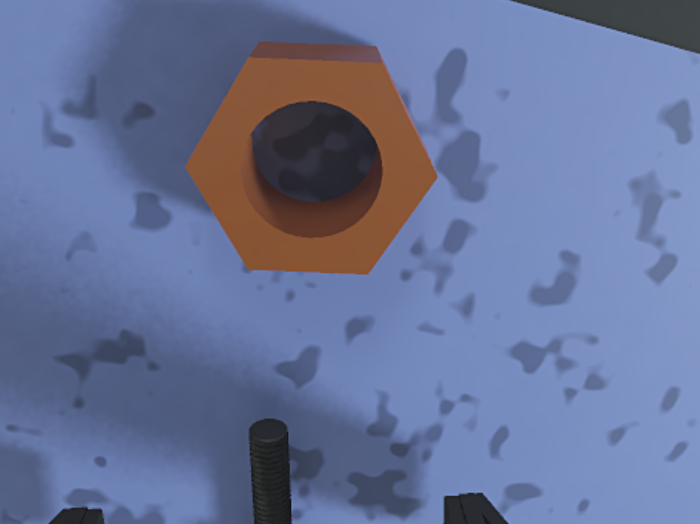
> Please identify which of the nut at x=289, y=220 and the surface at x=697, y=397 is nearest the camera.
The nut at x=289, y=220.
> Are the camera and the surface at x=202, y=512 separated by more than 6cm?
Yes.
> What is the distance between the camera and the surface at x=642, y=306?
11.5cm.
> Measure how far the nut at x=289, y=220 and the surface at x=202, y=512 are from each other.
5.7cm.
